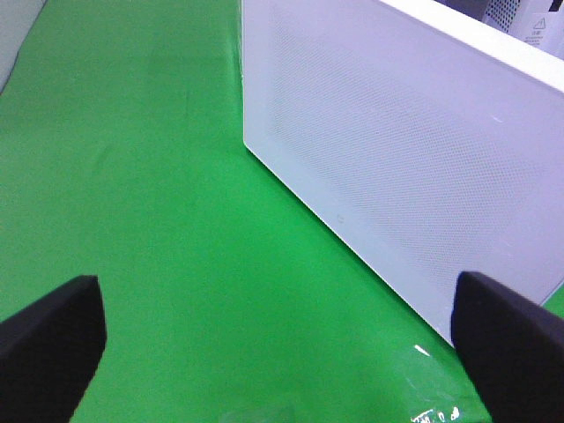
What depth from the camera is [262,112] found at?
0.46 metres

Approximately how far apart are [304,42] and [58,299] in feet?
0.98

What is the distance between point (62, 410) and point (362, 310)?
1.087 feet

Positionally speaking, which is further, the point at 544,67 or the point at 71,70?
the point at 71,70

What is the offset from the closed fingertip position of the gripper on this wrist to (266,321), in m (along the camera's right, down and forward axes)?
(-0.012, 0.084, 0.271)

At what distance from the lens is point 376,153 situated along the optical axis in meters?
0.34

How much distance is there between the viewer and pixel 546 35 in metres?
0.45

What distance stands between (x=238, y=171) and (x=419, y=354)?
0.27 m

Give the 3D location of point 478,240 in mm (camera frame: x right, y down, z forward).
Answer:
(135, 33, 297)

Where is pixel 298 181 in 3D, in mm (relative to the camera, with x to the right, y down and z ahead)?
(19, -12, 461)

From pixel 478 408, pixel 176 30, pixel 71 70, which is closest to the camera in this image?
pixel 478 408

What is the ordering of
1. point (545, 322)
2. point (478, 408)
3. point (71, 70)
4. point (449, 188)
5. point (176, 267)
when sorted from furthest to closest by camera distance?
point (71, 70), point (176, 267), point (478, 408), point (449, 188), point (545, 322)

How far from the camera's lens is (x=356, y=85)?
0.33 metres

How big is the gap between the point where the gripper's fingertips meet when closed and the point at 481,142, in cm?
19.5

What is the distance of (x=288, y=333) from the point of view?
38.5cm

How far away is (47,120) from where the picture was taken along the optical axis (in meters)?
0.57

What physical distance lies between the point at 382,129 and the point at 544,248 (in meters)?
0.13

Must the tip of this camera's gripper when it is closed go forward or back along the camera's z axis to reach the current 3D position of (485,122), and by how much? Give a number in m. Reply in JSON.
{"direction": "forward", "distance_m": 0.134}

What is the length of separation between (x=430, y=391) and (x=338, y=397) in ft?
0.25

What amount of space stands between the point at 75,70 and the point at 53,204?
0.855 feet

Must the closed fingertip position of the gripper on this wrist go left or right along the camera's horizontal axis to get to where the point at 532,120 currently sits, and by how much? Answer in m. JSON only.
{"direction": "right", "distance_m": 0.133}

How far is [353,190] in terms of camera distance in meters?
0.39

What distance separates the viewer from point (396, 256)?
381mm

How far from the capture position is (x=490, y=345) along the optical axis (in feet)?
0.34

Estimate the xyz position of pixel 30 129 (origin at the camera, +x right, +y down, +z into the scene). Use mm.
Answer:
(-315, -79, 554)

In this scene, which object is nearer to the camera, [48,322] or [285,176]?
[48,322]

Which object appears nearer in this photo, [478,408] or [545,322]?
[545,322]
